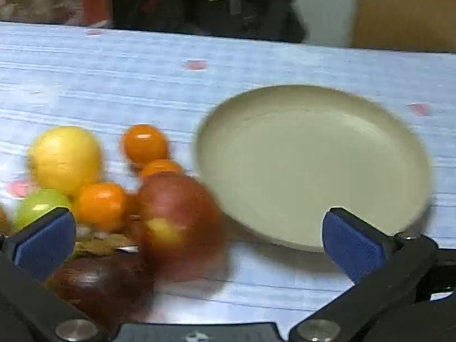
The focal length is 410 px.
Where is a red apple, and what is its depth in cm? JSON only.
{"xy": [182, 233], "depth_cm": 22.8}
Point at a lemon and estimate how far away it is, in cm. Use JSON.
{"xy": [63, 156], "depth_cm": 27.8}
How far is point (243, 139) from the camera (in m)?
0.36
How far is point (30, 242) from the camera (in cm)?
10.0
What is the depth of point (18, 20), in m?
1.11
